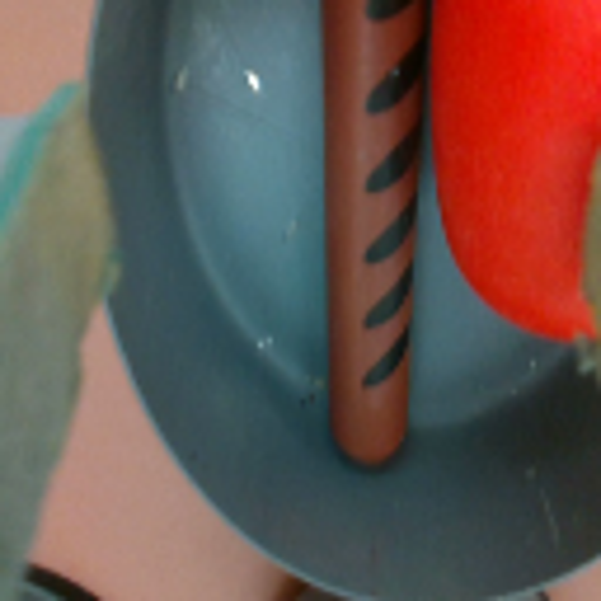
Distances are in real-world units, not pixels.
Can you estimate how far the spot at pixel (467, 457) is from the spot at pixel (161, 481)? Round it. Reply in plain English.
The distance is about 10 centimetres.
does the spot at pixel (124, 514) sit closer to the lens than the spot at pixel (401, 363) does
no
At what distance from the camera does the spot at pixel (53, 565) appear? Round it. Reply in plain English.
20 centimetres from the camera.
